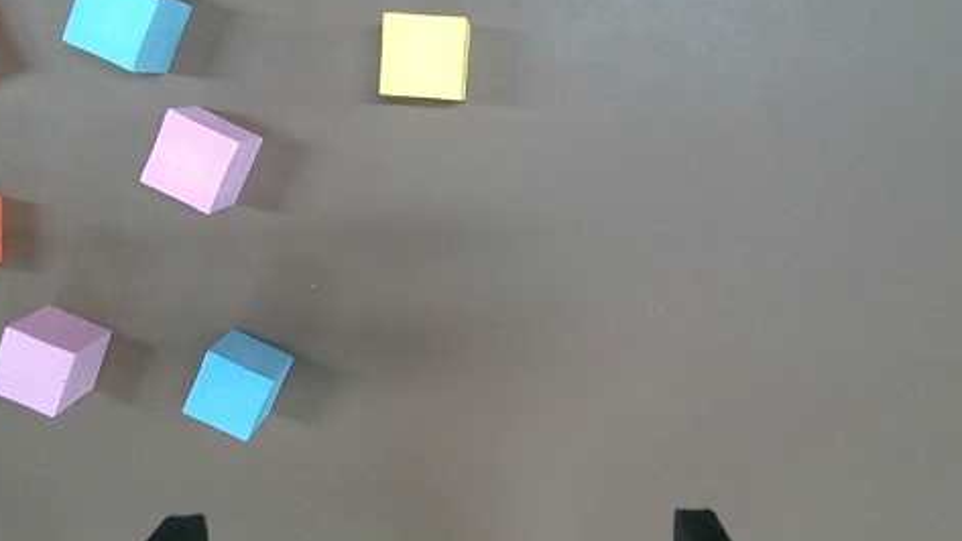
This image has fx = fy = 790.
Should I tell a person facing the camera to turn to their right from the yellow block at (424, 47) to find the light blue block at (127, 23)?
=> yes
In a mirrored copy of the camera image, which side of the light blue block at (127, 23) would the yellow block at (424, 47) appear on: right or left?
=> left
